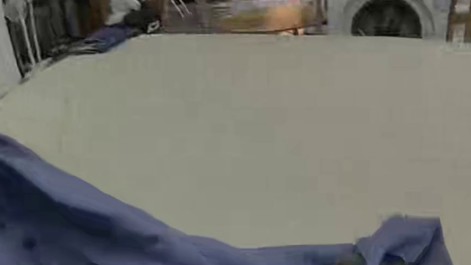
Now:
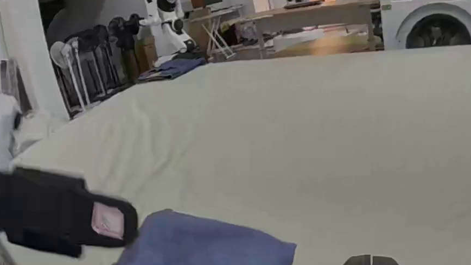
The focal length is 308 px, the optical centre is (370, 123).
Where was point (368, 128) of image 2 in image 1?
[255, 151]
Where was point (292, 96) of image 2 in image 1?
[199, 92]
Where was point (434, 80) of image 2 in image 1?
[354, 85]
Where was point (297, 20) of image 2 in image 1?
out of view
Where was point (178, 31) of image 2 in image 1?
out of view
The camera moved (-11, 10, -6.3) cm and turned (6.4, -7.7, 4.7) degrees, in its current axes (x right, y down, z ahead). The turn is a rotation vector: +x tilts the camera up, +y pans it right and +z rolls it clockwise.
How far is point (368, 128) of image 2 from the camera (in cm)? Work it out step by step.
Match in image 1: (255, 151)
Lens distortion: too large to triangulate
Depth ≈ 54.4 cm
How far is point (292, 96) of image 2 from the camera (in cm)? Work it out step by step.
Match in image 1: (199, 92)
Lens distortion: too large to triangulate
Depth ≈ 75.5 cm
